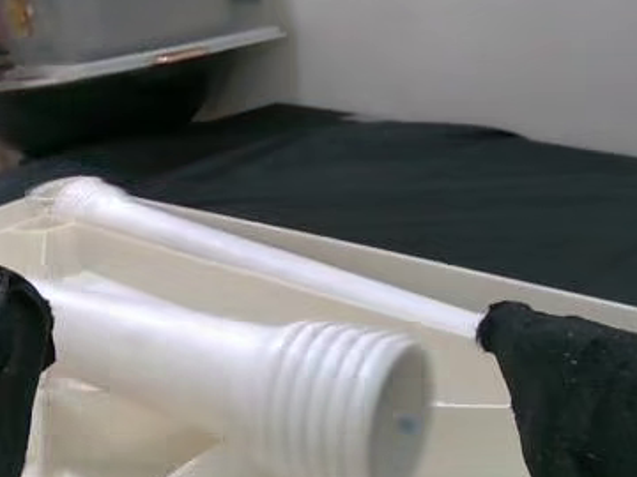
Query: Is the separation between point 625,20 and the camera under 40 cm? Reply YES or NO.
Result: NO
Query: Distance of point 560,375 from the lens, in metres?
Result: The camera is 0.090 m from point 560,375.
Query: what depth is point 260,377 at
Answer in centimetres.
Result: I'd say 19.8 cm.
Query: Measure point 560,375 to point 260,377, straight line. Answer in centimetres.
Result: They're about 11.9 cm apart.
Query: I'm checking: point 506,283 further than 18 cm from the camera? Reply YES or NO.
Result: YES
